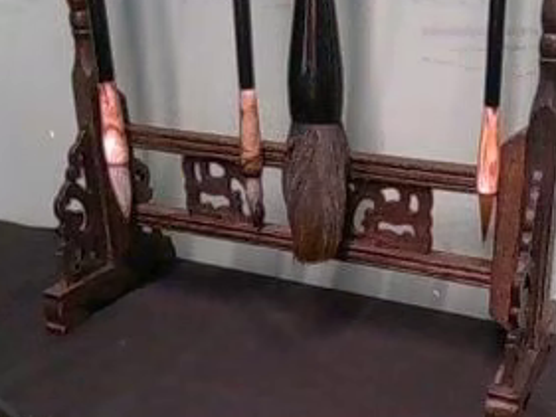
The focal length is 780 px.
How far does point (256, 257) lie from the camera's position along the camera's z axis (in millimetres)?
504

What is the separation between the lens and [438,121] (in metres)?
0.407

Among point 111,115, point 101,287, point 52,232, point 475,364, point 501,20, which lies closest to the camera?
point 501,20

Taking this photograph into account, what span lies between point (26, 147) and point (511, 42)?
364 millimetres

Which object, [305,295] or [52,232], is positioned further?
[52,232]

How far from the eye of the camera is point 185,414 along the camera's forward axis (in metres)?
0.363

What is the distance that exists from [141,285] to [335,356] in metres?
0.151

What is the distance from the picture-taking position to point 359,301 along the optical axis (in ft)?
1.497

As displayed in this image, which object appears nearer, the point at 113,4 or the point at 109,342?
the point at 109,342

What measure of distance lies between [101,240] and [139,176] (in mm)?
48

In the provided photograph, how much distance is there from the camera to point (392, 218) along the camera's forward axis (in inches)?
14.82

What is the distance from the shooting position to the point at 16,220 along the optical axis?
0.618m

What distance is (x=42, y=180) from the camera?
1.935 feet

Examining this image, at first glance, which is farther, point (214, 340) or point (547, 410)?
point (214, 340)

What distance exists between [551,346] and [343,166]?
147 millimetres

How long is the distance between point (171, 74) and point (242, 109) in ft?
0.404

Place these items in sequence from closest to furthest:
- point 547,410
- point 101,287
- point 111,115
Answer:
point 547,410
point 111,115
point 101,287

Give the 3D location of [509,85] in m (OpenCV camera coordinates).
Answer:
(0.115, -0.061, 0.381)

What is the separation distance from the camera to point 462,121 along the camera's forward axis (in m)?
0.400

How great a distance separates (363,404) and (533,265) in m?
0.103

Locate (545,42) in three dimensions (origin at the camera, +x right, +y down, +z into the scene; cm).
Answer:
(10.8, -6.7, 30.9)

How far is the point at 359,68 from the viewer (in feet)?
1.383

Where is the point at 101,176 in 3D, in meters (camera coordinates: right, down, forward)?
(-0.097, -0.017, 0.452)
